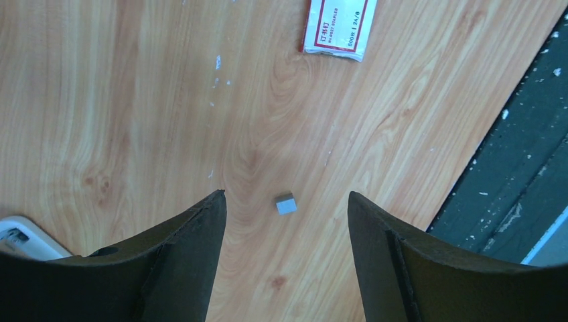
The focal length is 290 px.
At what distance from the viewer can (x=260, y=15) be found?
0.17 meters

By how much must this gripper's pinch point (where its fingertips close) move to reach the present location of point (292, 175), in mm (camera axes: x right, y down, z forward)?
(4, -8, 74)

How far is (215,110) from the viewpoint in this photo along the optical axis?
0.638ft

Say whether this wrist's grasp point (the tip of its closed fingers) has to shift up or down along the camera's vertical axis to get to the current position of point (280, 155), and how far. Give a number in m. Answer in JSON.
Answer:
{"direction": "up", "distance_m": 0.024}

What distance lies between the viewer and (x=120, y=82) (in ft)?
0.59

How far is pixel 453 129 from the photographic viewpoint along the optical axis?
0.22 meters

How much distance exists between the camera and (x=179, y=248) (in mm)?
84

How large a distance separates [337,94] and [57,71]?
175 millimetres

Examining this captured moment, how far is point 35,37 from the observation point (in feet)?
0.54

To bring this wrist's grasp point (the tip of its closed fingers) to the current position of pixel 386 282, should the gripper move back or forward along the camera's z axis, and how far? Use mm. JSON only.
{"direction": "back", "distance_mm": 56}

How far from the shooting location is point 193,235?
0.313 feet

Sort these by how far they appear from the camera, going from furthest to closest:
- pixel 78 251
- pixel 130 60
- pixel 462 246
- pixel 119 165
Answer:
1. pixel 462 246
2. pixel 78 251
3. pixel 119 165
4. pixel 130 60

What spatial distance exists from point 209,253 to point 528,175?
0.27 metres

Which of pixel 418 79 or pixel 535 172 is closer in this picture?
pixel 418 79

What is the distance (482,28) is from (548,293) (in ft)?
0.69

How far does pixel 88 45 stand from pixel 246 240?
17.4 centimetres

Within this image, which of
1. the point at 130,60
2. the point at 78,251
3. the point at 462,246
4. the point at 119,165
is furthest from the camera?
the point at 462,246

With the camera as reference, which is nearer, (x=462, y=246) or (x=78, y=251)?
(x=78, y=251)

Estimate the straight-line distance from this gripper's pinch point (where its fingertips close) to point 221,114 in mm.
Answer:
82

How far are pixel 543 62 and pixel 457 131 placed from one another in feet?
0.24

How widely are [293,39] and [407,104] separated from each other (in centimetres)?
9.5

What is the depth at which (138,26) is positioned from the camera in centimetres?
16.8

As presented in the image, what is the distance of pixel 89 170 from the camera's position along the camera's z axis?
201mm

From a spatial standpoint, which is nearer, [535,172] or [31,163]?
[31,163]

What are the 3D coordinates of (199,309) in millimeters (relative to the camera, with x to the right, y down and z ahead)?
(-33, 53, 105)

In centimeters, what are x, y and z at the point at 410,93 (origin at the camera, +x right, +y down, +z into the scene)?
(8.7, -5.0, 20.7)

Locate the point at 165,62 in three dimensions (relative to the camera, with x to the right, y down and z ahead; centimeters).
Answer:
(-7.7, -6.2, 17.8)
